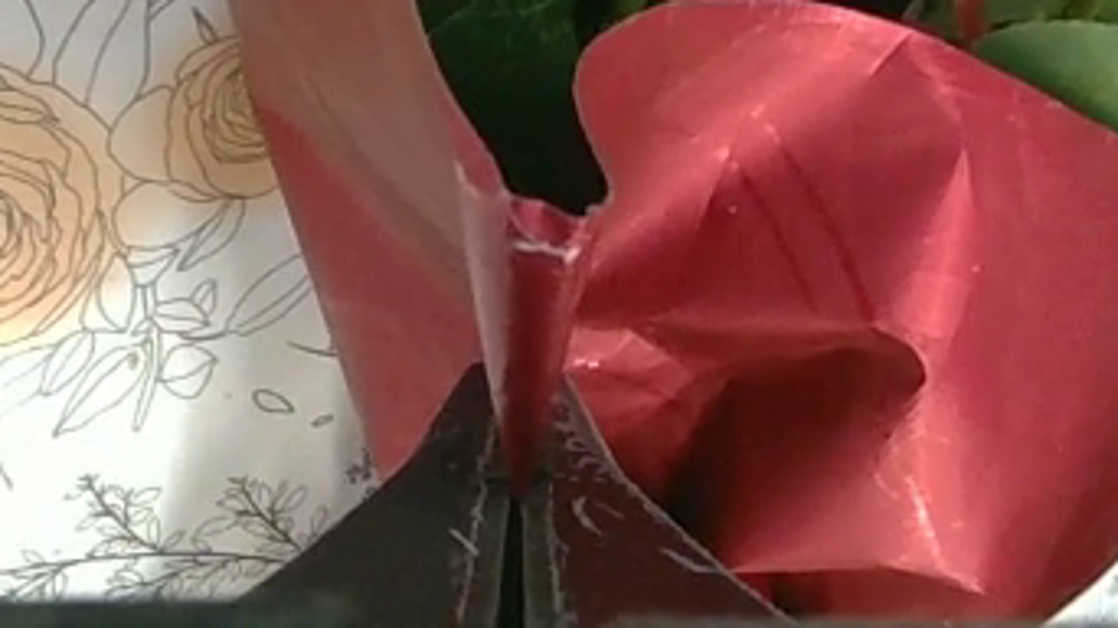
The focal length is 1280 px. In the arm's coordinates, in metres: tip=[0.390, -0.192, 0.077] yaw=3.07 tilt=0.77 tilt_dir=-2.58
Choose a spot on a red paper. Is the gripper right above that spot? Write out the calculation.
Red paper: pixel (959, 328)
Going straight down, the gripper lands at: (260, 212)
Error right in the image: about 0.048 m
Error up in the image: about 0.004 m
Image right, in the arm's axes = (cos(yaw), sin(yaw)) = (cos(3.07), sin(3.07)) = (-0.997, 0.072)
Image up, in the arm's axes = (-sin(yaw), cos(yaw)) = (-0.072, -0.997)
Move = error right * image right + error up * image up = 0.048 * (-0.997, 0.072) + 0.004 * (-0.072, -0.997) = (-0.048, -0.001) m
New position = tip + move = (0.390, -0.192) + (-0.048, -0.001) = (0.342, -0.193) m
Length of the move = sqrt((-0.048)^2 + (-0.001)^2) = 0.048 m
Lined up (within 0.02 m)? 0.048 >= 0.02, so no
